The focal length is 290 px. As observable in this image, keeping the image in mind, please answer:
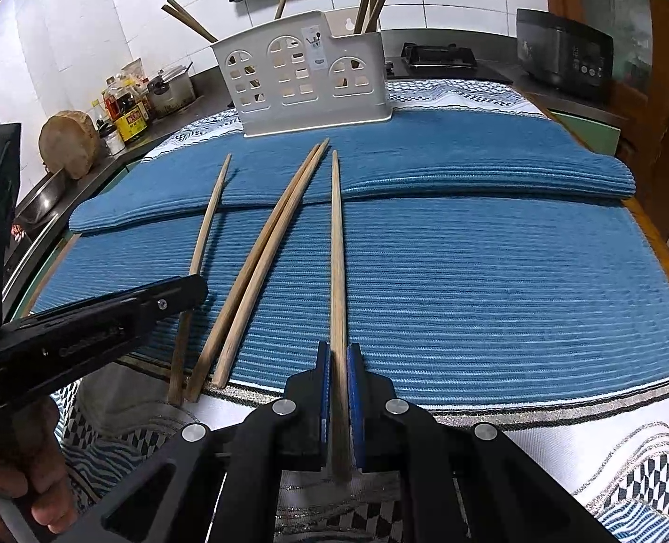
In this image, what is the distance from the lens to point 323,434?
0.071m

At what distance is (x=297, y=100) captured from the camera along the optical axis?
286mm

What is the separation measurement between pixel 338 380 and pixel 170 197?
26.1 cm

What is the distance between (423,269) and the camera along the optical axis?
15.4cm

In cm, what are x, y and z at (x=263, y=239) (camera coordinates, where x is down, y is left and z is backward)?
(-2.1, 4.6, -18.4)

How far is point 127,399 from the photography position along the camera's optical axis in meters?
0.130

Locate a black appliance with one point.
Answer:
(566, 61)

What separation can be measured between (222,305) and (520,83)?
818 millimetres

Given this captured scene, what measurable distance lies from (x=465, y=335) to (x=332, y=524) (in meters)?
0.102

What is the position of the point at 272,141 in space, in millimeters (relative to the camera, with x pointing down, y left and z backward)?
(-153, 72, -311)

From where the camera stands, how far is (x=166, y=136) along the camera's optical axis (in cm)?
67.6

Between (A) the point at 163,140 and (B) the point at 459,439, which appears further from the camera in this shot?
(A) the point at 163,140

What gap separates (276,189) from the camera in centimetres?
22.5

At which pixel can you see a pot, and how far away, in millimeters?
(174, 96), 868 millimeters

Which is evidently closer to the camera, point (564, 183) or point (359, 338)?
point (359, 338)

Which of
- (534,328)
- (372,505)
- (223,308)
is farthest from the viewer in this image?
(223,308)

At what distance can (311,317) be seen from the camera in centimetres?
14.8

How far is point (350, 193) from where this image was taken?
0.675 ft

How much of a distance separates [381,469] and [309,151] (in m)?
0.268

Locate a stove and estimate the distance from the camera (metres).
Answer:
(439,56), 0.620 metres
